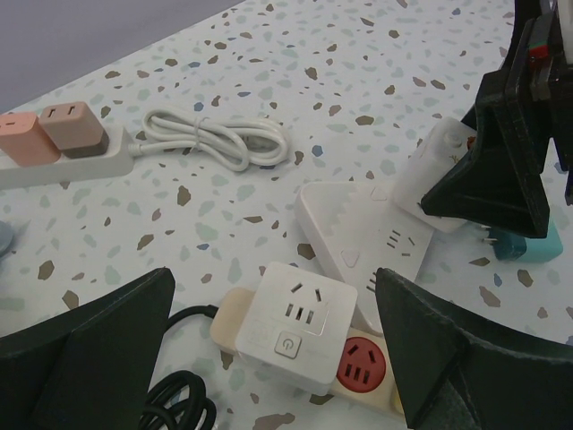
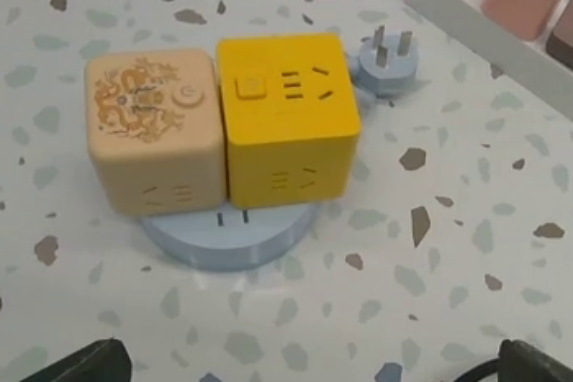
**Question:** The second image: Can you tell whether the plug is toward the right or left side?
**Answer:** Right

